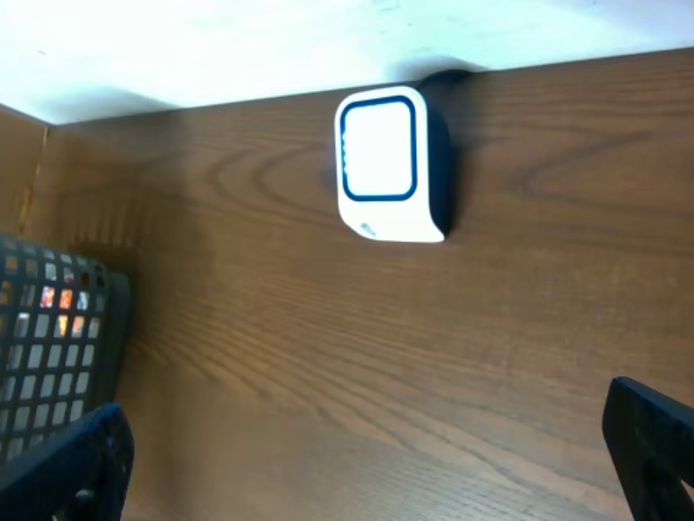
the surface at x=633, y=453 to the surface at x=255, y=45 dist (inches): 19.1
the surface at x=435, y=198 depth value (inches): 15.6
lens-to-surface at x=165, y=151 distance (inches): 27.5
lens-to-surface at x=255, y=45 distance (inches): 18.6
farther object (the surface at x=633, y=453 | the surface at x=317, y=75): surface at x=317, y=75
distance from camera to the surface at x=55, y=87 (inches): 27.7
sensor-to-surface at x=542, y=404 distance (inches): 14.3
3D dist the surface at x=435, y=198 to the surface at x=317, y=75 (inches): 8.7
